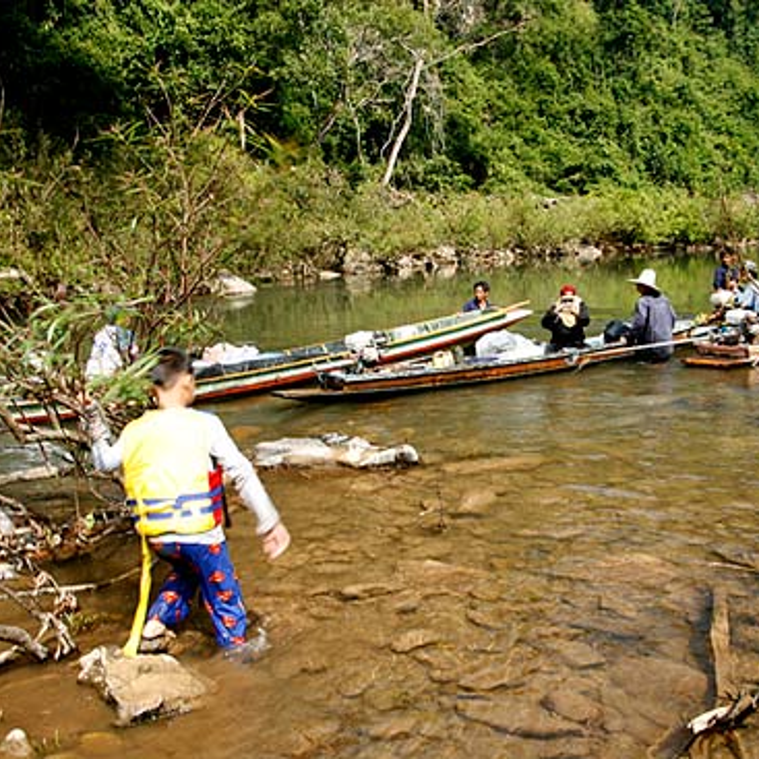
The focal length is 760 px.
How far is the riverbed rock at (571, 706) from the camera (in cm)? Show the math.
Edge pixels: (548, 693), (597, 720)
Real size ≈ 28.9 cm
Size in pixels = sqrt((597 - 548)^2 + (720 - 693)^2) = 56 px
Depth = focal length * real size / size in pixels = 760 * 28.9 / 56 = 392.2 cm
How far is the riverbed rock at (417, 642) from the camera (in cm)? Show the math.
Edge pixels: (391, 648), (435, 633)
Real size ≈ 28.4 cm
Size in pixels = sqrt((435 - 391)^2 + (648 - 633)^2) = 46 px
Depth = focal length * real size / size in pixels = 760 * 28.4 / 46 = 469.2 cm
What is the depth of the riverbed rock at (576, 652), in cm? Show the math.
Edge pixels: (550, 649), (603, 655)
Real size ≈ 30.6 cm
Size in pixels = sqrt((603 - 550)^2 + (655 - 649)^2) = 53 px
Depth = focal length * real size / size in pixels = 760 * 30.6 / 53 = 438.8 cm
